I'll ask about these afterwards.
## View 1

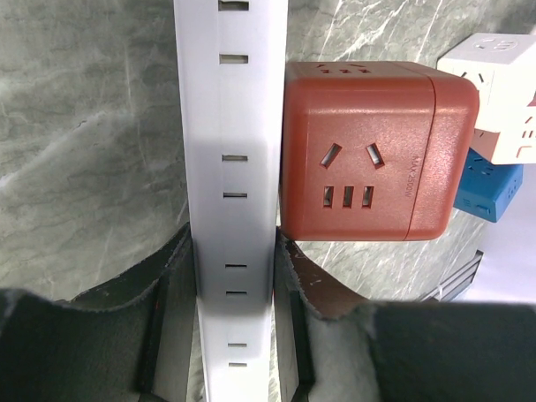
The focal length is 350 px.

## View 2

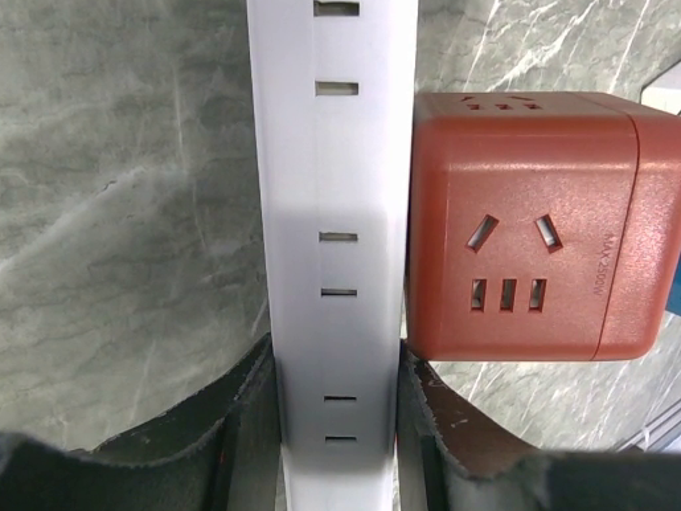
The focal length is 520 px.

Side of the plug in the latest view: right.
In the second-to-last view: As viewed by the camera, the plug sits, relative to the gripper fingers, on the right.
